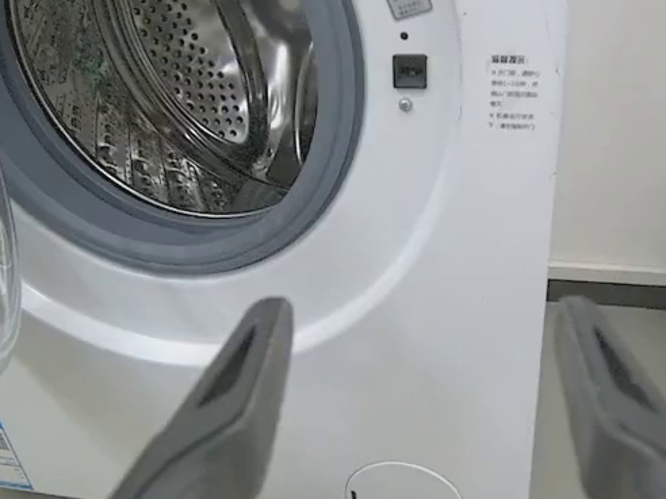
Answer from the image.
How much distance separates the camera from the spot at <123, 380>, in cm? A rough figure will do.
62 centimeters
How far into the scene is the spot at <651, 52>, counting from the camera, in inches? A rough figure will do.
32 inches
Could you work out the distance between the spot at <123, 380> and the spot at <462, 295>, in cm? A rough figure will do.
33 centimeters
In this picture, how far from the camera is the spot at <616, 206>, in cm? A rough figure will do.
92 centimeters
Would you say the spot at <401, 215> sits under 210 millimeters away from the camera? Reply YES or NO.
NO
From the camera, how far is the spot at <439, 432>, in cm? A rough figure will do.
55 centimeters
